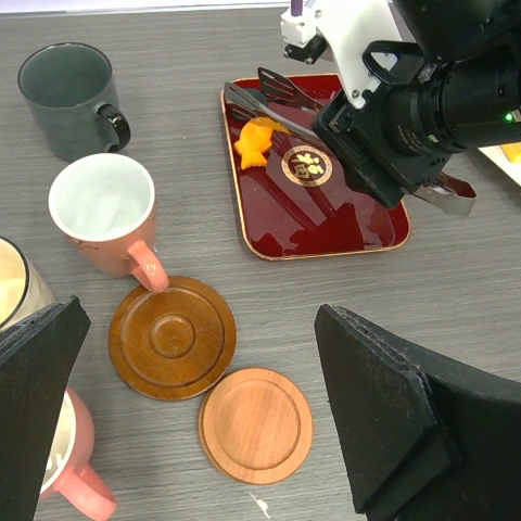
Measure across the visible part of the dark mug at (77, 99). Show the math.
True span ~ 8.1 cm
Endpoints: (32, 113), (114, 89)
Apparent span = sqrt((114 - 32)**2 + (113 - 89)**2) = 85 px
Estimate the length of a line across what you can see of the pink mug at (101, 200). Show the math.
True span ~ 10.6 cm
Endpoints: (95, 154), (113, 275)
Apparent span = sqrt((113 - 95)**2 + (275 - 154)**2) = 122 px
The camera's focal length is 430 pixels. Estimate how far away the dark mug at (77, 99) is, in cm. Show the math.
Depth = focal length * true span / apparent span = 430 * 8.1 / 85 = 41.0 cm
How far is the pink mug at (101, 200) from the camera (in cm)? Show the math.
Depth = focal length * true span / apparent span = 430 * 10.6 / 122 = 37.4 cm
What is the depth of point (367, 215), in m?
0.440
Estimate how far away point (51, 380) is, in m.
0.124
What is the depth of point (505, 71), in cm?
21.0
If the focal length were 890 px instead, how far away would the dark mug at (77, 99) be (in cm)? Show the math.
Depth = focal length * true span / apparent span = 890 * 8.1 / 85 = 84.8 cm
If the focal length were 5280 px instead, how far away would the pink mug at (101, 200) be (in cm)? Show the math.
Depth = focal length * true span / apparent span = 5280 * 10.6 / 122 = 458.8 cm
